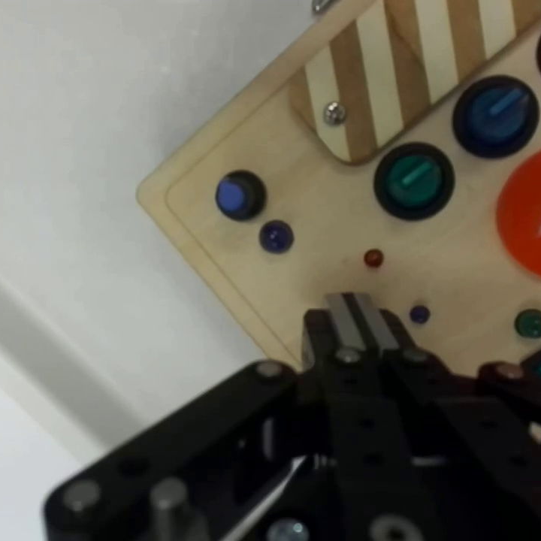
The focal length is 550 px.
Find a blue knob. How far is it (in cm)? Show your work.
Pixel: (495, 118)
Opposite edges: (468, 89), (524, 145)
Span in pixels = sqrt((524 - 468)^2 + (145 - 89)^2) = 79 px
Physical span: about 2.1 cm
Distance from the camera = focal length * physical span / span in pixels = 550 * 2.1 / 79 = 14.6 cm
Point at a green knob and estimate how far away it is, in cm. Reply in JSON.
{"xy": [413, 182], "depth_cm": 15.0}
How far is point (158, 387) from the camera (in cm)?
22.1
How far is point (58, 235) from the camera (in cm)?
21.5
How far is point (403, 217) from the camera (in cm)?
15.5
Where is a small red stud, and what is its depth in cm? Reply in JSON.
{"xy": [373, 258], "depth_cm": 16.0}
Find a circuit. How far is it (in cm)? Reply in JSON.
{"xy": [472, 233], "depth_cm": 15.4}
